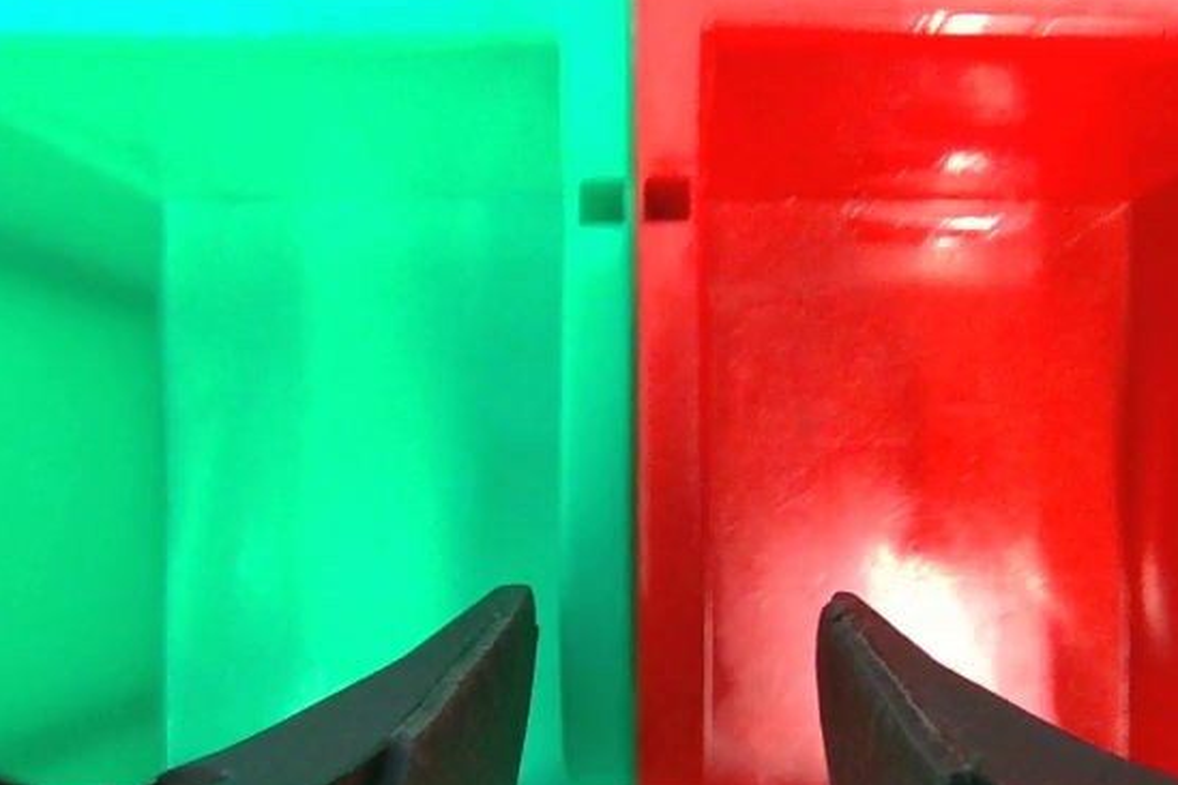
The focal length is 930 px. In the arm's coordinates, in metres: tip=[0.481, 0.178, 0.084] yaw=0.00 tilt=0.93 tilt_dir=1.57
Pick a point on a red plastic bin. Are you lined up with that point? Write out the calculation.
Red plastic bin: pixel (1043, 359)
Spot straight below the gripper: (669, 610)
Error right in the picture ≈ 0.084 m
Error up in the picture ≈ 0.053 m
Picture right, in the arm's axes = (cos(yaw), sin(yaw)) = (cos(0.00), sin(0.00)) = (1.000, 0.000)
Picture up, in the arm's axes = (-sin(yaw), cos(yaw)) = (0.000, 1.000)
Move = error right · picture right + error up · picture up = 0.084 · (1.000, 0.000) + 0.053 · (0.000, 1.000) = (0.084, 0.053) m
Target = tip + move = (0.481, 0.178) + (0.084, 0.053) = (0.565, 0.231) m
Distance to move = √(0.084² + 0.053²) = 0.099 m
Lined up (within 0.02 m)? 0.099 ≥ 0.02, so no
